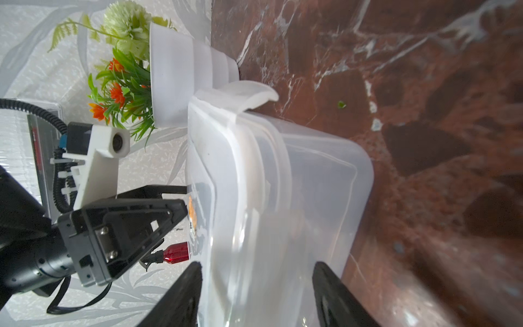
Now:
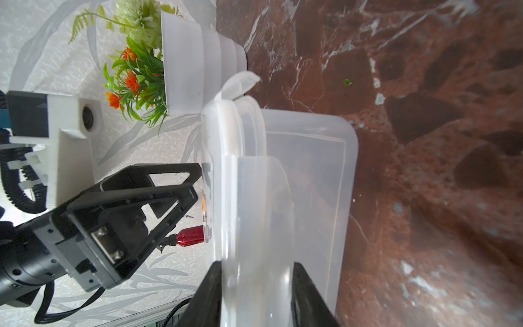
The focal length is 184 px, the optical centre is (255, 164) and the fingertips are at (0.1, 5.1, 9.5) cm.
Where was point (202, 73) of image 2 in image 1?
[192, 88]
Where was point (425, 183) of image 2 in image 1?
[430, 224]
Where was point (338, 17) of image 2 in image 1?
[331, 37]
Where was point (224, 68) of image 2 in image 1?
[215, 82]
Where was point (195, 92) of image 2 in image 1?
[184, 106]
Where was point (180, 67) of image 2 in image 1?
[168, 81]
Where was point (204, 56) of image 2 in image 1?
[195, 70]
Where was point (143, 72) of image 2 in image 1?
[129, 83]
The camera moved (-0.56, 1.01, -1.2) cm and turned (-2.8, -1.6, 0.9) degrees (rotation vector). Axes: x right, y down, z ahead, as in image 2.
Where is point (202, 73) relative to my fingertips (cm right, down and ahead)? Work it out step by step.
In image 1: (192, 88)
Lens distortion: small
With the camera's turn undone = (192, 88) rotated by (2.8, 1.6, -0.9) degrees = (195, 79)
Disparity in x = 195 - 202 = -7 px, too small to triangulate
Depth by eye ≈ 24.5 cm
Right of the camera ≈ -7.0 cm
Down from the camera ≈ -11.2 cm
Offset = (right, down, depth) - fingertips = (-7.0, -11.2, 24.5) - (0.1, 5.1, 9.5) = (-7.1, -16.3, 15.0) cm
If I closed now, would that point be between the fingertips? no
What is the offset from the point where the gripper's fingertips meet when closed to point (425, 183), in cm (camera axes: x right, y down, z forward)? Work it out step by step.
In image 1: (430, 224)
Lens distortion: small, but non-square pixels can throw off triangulation
Depth by eye ≈ 9.0 cm
Right of the camera = (x - centre x) × depth / focal length = (425 - 255) × 9.0 / 184 = 8.3 cm
Down from the camera = (y - centre y) × depth / focal length = (183 - 164) × 9.0 / 184 = 0.9 cm
Offset = (right, down, depth) - fingertips = (8.3, 0.9, 9.0) - (0.1, 5.1, 9.5) = (8.2, -4.2, -0.5) cm
If I closed now, would that point be between the fingertips? no
